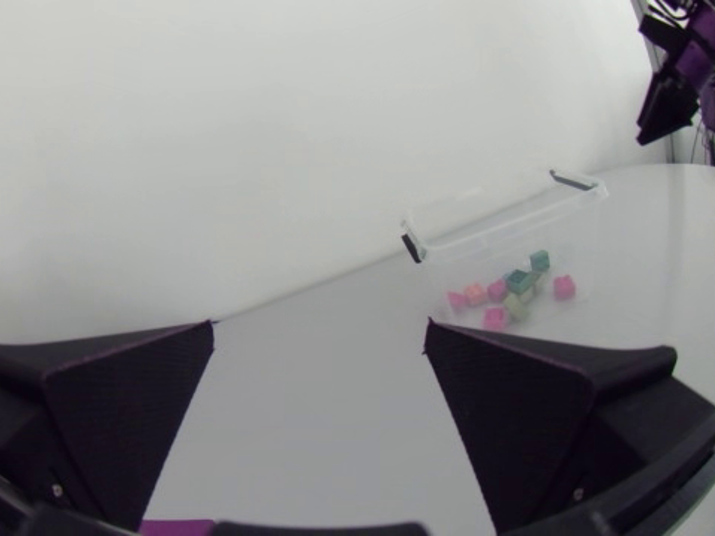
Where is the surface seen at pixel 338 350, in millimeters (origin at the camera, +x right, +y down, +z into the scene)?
(-30, 140, 561)

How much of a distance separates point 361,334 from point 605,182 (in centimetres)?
80.7

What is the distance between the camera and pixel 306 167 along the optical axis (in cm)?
71.8

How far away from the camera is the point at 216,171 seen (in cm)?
68.1

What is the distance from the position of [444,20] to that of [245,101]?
0.53 metres

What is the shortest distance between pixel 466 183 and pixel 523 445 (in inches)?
32.49

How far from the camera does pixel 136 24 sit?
1.652 ft

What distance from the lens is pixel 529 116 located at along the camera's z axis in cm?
77.5

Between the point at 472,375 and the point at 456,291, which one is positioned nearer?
the point at 472,375

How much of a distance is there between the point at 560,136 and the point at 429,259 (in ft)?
2.57

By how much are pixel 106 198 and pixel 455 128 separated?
873mm

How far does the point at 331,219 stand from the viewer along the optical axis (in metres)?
0.77

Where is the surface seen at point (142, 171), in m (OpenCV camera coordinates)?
(-0.492, -0.217, 0.640)

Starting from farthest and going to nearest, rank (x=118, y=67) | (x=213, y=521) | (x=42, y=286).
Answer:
(x=42, y=286), (x=118, y=67), (x=213, y=521)

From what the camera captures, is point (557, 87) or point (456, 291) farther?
point (557, 87)

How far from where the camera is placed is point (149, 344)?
6.5 cm

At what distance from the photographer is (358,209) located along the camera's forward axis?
77.7 cm

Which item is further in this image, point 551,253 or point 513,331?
point 513,331

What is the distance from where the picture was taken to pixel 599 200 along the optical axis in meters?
0.35

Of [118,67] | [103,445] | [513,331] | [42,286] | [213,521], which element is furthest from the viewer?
[42,286]

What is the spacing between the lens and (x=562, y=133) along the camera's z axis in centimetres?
81.2

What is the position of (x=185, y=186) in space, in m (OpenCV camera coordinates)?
(-0.387, -0.181, 0.677)

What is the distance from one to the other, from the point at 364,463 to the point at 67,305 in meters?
0.92
